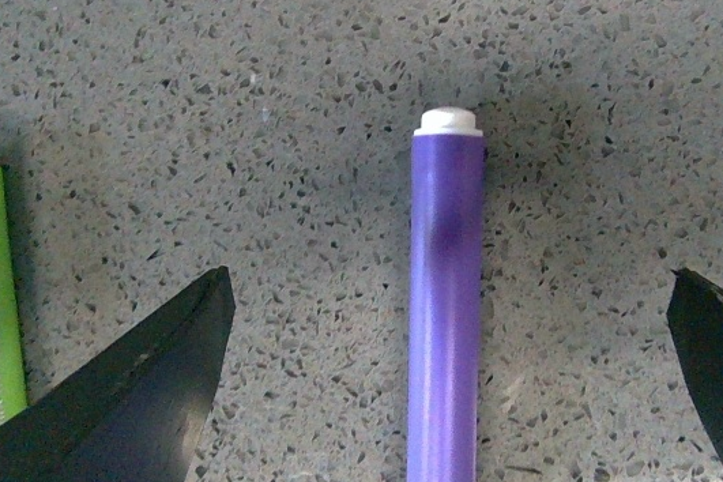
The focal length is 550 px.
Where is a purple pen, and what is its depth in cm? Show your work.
Position in the image: (447, 142)
Endpoints: (410, 301), (479, 302)
Size in pixels = √((479 − 410)² + (302 − 301)²) = 69 px
Real size ≈ 1.5 cm
Depth = focal length × real size / size in pixels = 550 × 1.5 / 69 = 12.0 cm
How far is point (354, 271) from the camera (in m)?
0.129
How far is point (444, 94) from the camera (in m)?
0.126
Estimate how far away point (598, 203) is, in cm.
12.3
